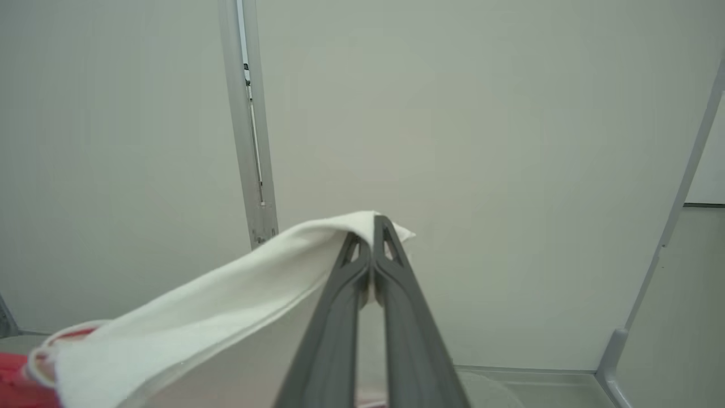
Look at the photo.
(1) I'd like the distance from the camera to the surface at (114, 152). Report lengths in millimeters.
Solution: The depth is 514 mm.
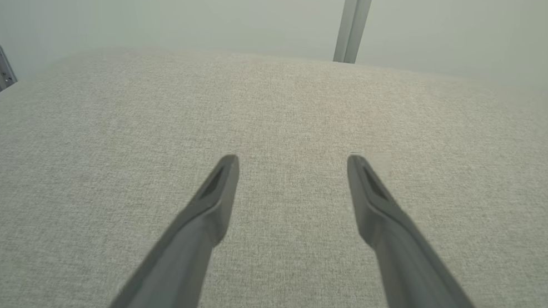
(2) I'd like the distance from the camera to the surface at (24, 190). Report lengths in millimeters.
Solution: The depth is 205 mm.
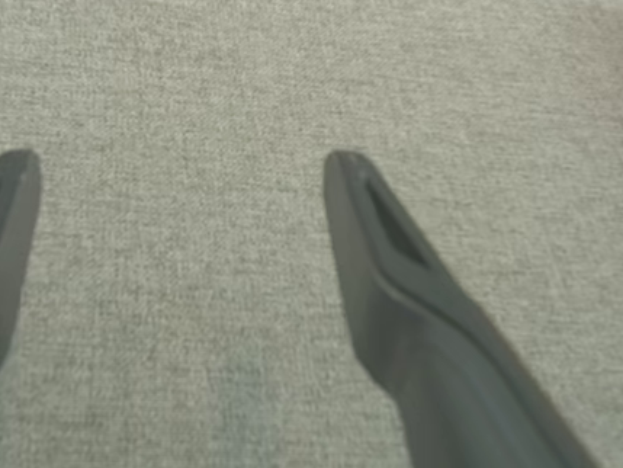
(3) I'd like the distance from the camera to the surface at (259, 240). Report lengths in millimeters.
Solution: The depth is 154 mm.
